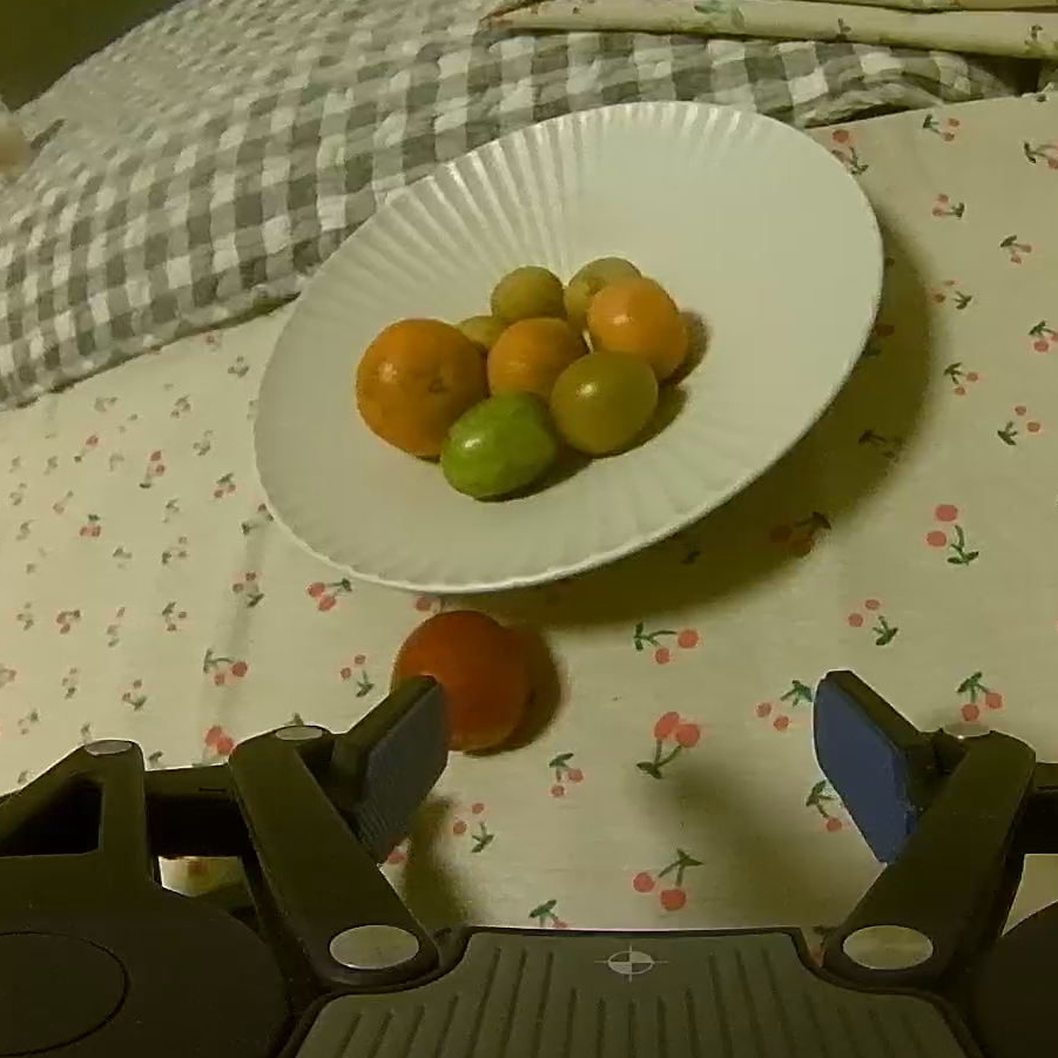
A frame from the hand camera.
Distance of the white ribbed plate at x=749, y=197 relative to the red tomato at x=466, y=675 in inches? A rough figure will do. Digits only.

7

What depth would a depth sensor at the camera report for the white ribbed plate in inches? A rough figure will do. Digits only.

11

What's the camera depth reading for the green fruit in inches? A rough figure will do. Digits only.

10

